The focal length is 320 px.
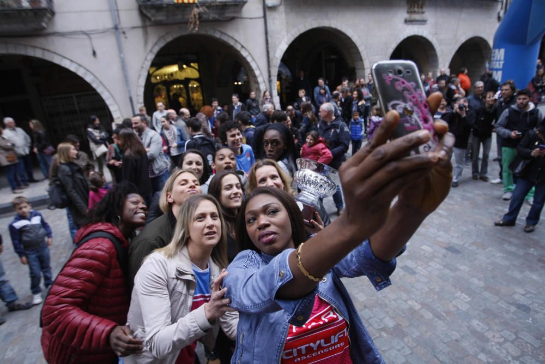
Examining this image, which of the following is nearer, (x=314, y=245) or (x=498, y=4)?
(x=314, y=245)

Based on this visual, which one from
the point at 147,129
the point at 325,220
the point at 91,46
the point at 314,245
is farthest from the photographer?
the point at 91,46

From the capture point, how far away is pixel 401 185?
772mm

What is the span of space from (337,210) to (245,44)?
27.9ft

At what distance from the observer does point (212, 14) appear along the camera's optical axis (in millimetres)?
10828

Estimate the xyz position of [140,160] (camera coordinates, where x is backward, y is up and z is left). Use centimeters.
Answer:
(-494, 33, 202)

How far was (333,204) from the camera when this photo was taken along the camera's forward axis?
6.59 metres

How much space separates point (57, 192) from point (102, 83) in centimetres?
663

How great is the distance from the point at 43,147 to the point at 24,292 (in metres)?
6.26

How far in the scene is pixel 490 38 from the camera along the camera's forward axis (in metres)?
17.8

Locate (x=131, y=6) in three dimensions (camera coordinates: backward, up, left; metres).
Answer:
(-10.10, 5.49, 4.43)

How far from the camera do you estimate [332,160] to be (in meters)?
5.34

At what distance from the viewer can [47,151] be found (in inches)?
365

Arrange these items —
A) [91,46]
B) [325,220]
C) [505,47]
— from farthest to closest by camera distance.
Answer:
[91,46] → [505,47] → [325,220]

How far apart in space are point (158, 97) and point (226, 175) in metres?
13.3

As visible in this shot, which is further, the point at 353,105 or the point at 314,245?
the point at 353,105

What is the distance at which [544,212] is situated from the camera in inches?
216

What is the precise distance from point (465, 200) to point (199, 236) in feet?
19.5

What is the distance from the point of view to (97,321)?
5.92 ft

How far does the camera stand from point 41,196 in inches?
333

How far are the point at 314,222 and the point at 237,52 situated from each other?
11399mm

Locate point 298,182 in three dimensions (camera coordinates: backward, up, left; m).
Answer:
(-2.34, 0.00, -0.19)

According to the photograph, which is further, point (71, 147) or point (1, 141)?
point (1, 141)
